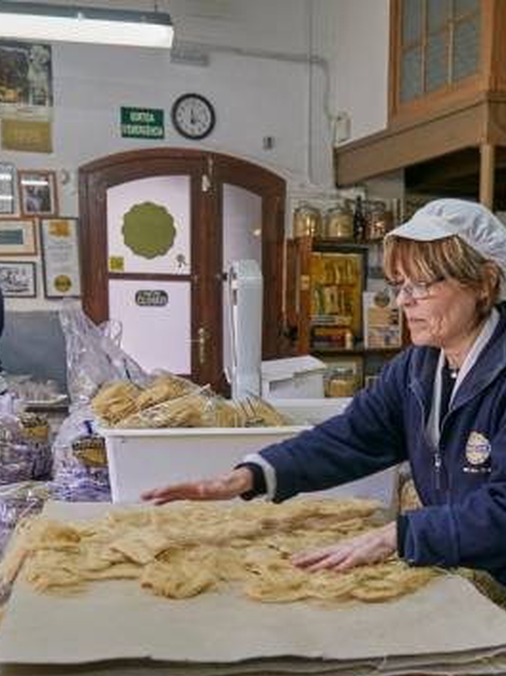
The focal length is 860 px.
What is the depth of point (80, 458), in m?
2.250
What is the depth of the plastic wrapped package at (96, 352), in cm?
286.1
